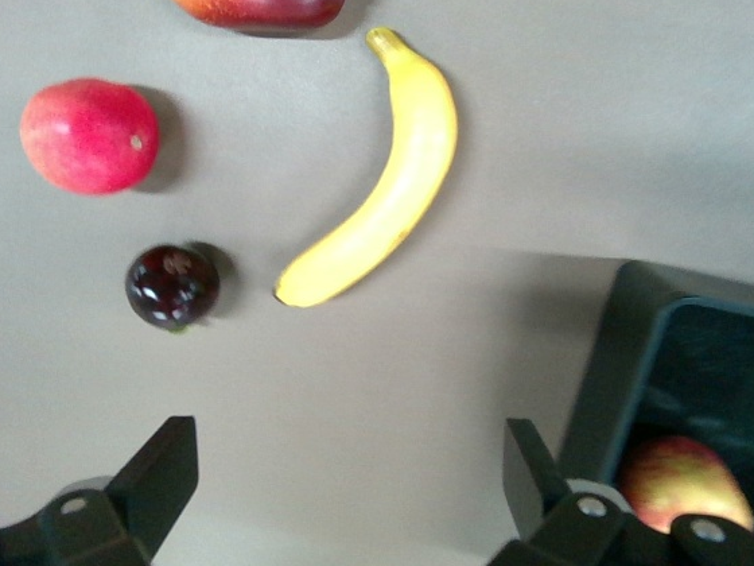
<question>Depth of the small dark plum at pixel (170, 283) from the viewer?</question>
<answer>about 34.4 centimetres</answer>
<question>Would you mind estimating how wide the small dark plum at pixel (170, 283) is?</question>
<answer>about 5.8 centimetres</answer>
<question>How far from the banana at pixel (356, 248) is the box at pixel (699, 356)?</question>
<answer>about 24.0 centimetres</answer>
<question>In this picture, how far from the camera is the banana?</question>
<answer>about 33.1 centimetres</answer>
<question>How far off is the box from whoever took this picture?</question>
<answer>about 34.6 centimetres</answer>
